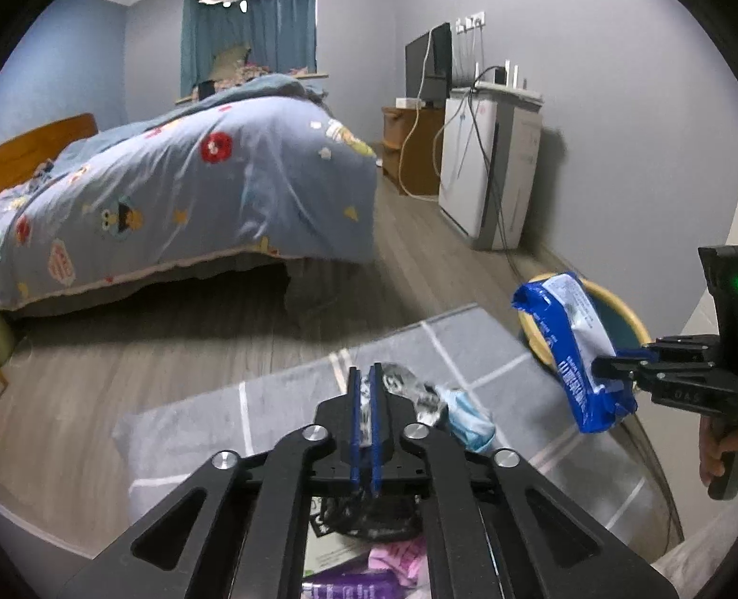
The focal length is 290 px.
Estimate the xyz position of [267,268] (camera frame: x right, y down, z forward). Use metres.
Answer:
(-0.340, -0.105, 0.939)

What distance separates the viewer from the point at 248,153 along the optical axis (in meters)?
0.52

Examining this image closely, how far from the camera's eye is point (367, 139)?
2.83m

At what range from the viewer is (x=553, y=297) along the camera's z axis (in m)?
0.20

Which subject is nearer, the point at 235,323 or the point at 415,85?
the point at 235,323

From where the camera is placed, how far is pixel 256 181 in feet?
1.77

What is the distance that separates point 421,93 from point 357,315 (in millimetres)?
1266

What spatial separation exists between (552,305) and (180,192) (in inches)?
27.54

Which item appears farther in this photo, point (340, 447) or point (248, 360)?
point (248, 360)

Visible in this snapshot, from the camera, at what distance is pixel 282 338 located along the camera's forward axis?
0.69 meters

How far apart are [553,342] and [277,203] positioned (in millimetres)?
542

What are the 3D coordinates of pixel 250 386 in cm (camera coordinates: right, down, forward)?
(-13.8, 10.2, 30.9)

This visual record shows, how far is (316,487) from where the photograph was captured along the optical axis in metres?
0.06

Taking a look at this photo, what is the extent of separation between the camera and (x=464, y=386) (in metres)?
0.32

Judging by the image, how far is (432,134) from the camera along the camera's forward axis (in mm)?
1334

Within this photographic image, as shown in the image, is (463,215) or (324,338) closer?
(324,338)

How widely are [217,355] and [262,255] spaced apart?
270 mm

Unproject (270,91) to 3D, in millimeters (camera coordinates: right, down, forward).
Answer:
(-254, -542, 582)

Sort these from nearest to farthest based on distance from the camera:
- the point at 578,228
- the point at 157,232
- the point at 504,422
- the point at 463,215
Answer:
the point at 504,422 → the point at 157,232 → the point at 578,228 → the point at 463,215

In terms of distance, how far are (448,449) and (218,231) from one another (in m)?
0.65

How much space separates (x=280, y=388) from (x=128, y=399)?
0.54 metres

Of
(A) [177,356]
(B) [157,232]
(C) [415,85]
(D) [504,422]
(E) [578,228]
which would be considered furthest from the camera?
(C) [415,85]

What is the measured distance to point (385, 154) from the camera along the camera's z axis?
171.3 cm
